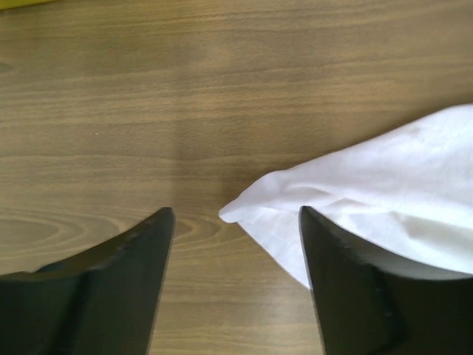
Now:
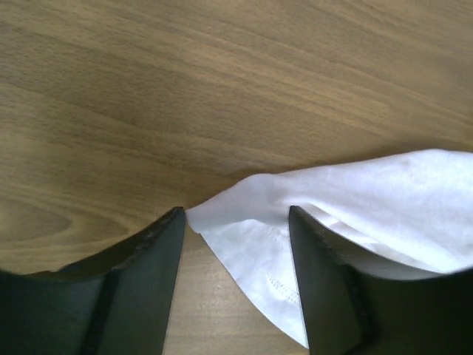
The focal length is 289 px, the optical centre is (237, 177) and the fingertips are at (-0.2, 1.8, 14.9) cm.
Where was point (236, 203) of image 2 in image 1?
[257, 198]
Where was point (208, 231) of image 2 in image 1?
[242, 221]
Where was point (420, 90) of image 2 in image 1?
[432, 53]
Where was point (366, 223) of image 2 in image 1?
[364, 194]
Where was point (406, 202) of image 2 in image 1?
[420, 167]
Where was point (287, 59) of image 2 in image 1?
[279, 79]
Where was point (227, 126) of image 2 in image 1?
[242, 144]
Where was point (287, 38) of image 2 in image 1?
[275, 64]
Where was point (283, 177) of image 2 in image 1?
[291, 171]
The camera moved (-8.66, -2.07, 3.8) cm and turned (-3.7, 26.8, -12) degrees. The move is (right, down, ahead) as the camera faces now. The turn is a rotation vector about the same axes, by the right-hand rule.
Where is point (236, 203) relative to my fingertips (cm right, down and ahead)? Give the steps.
In image 1: (257, 198)
Lens distortion: small
With the camera's turn undone = (257, 198) rotated by (3.7, -26.8, 12) degrees = (113, 169)
Shift in x = 113 − 236 = -123 px
Pixels from centre = 113 − 237 = -124 px
Depth = (focal length × move right − pixels from centre × move ahead) ÷ shift = (289 × (-8.66) − (-124) × 3.8) ÷ (-123) = (-2502.74 − (-471.2)) ÷ (-123) = -2031.54 ÷ (-123) = 16.5 cm
Right of the camera = (x − centre x) × depth ÷ focal length = (236 − 237) × 16.5 ÷ 289 = -0.1 cm
Down from the camera = (y − centre y) × depth ÷ focal length = (203 − 177) × 16.5 ÷ 289 = 1.5 cm
From the fingertips = (right, down, depth) − fingertips = (-0.1, 1.5, 16.5) − (-0.2, 1.8, 14.9) = (0.1, -0.3, 1.6) cm
Between the fingers? maybe
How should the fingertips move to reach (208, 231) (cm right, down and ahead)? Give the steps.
In image 1: (242, 221)
Lens distortion: small
With the camera's turn undone = (242, 221) rotated by (3.7, -26.8, 12) degrees = (90, 191)
Shift in x = 90 − 208 = -118 px
Pixels from centre = 90 − 237 = -147 px
Depth = (focal length × move right − pixels from centre × move ahead) ÷ shift = (289 × (-8.66) − (-147) × 3.8) ÷ (-118) = (-2502.74 − (-558.6)) ÷ (-118) = -1944.14 ÷ (-118) = 16.5 cm
Right of the camera = (x − centre x) × depth ÷ focal length = (208 − 237) × 16.5 ÷ 289 = -1.7 cm
Down from the camera = (y − centre y) × depth ÷ focal length = (231 − 177) × 16.5 ÷ 289 = 3.1 cm
From the fingertips = (right, down, depth) − fingertips = (-1.7, 3.1, 16.5) − (-0.2, 1.8, 14.9) = (-1.5, 1.3, 1.6) cm
Between the fingers? no
